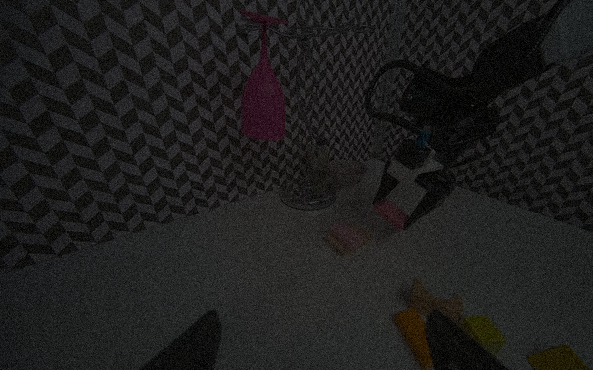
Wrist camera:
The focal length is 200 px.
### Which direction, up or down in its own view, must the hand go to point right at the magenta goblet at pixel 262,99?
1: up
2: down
1

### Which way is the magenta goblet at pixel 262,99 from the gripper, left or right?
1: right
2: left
2

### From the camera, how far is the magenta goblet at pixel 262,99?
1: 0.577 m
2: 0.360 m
2

